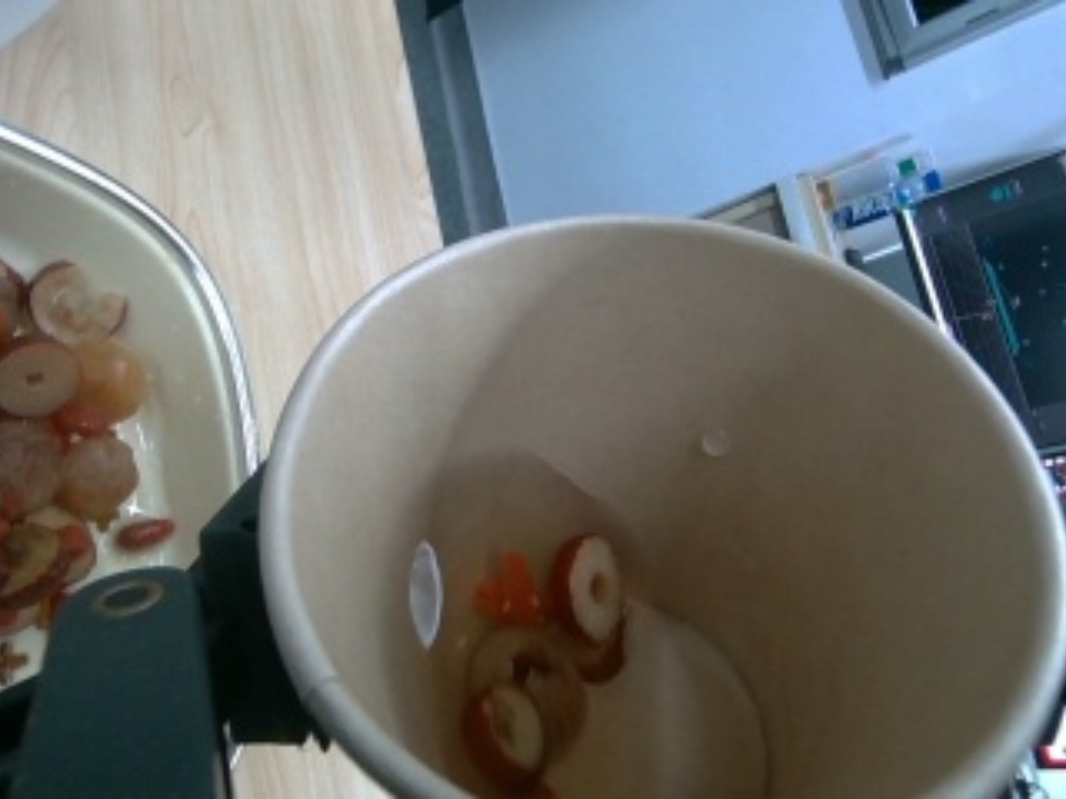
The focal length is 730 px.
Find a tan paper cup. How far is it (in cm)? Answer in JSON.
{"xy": [641, 381], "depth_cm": 11.4}
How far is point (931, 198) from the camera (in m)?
1.64
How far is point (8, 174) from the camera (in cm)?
14.1
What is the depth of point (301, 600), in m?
0.06
